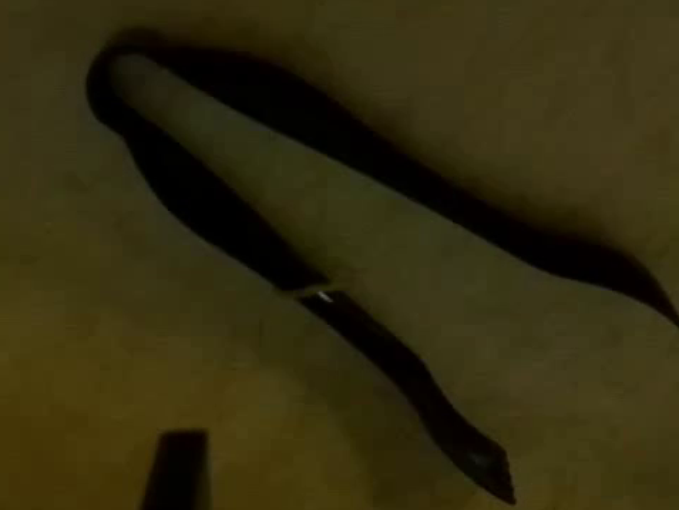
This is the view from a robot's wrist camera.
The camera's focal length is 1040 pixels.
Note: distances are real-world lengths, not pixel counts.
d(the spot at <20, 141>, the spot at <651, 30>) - 0.160 metres.
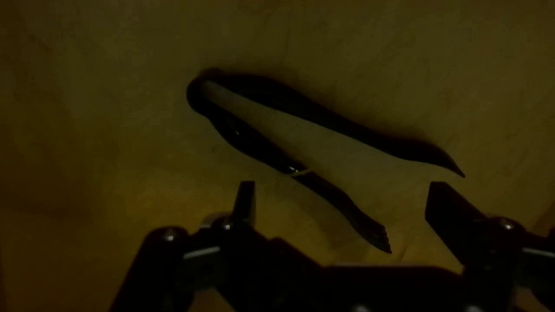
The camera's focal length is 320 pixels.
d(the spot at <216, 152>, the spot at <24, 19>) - 0.116 metres.
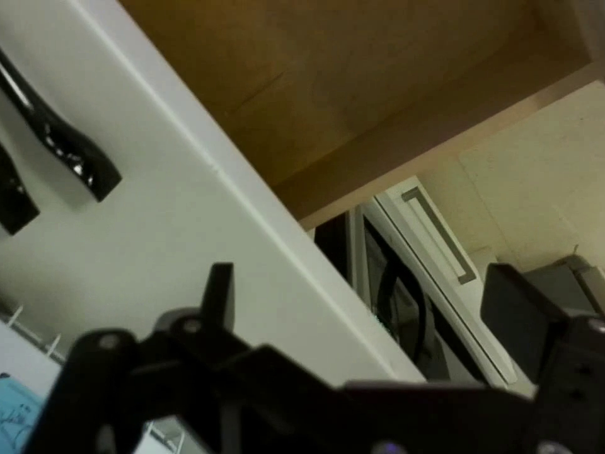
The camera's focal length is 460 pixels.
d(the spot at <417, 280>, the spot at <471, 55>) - 0.456 metres.
